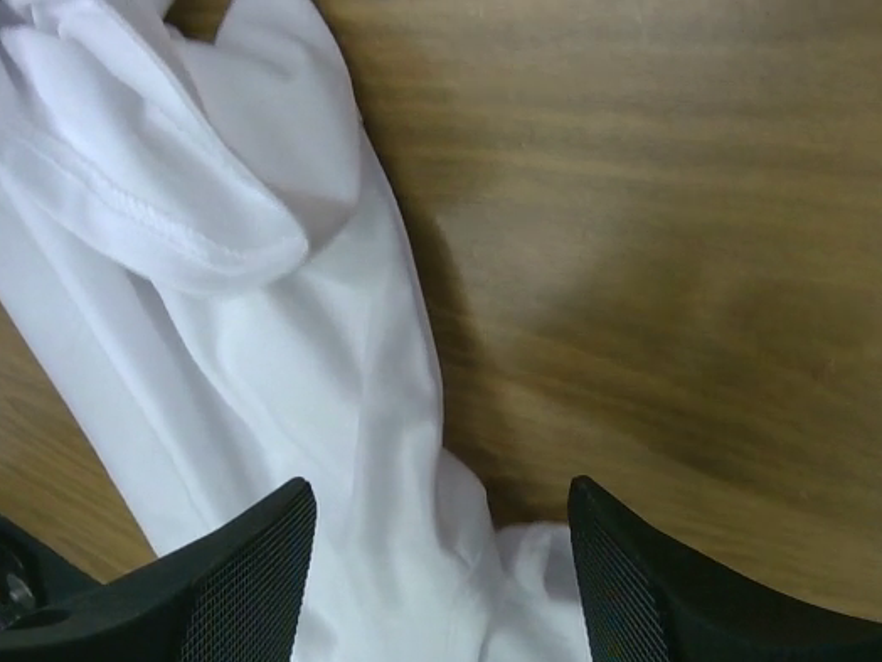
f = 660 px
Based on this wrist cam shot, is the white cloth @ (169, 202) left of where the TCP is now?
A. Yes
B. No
A
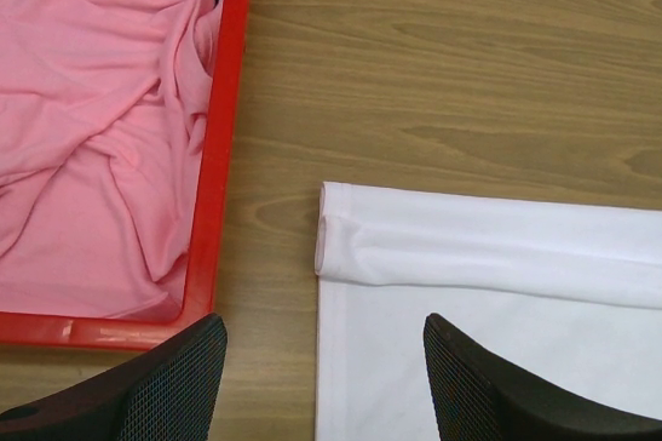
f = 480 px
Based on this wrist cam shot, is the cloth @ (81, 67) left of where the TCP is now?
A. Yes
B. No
A
